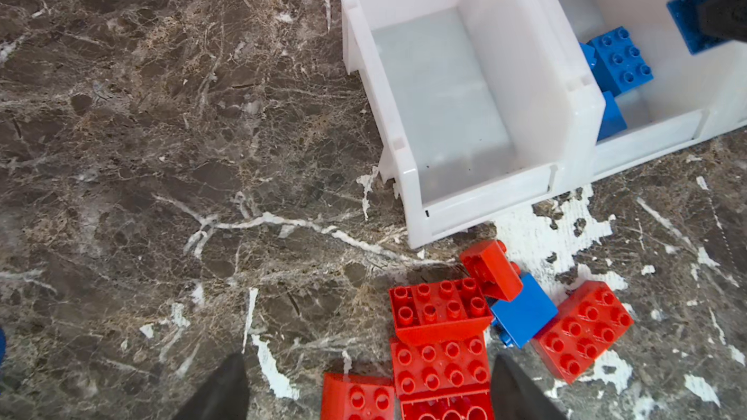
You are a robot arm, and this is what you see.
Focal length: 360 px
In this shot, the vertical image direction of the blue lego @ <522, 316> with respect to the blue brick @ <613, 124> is down.
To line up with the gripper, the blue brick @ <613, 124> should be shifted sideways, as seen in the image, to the left.
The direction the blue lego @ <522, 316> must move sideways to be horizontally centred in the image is left.
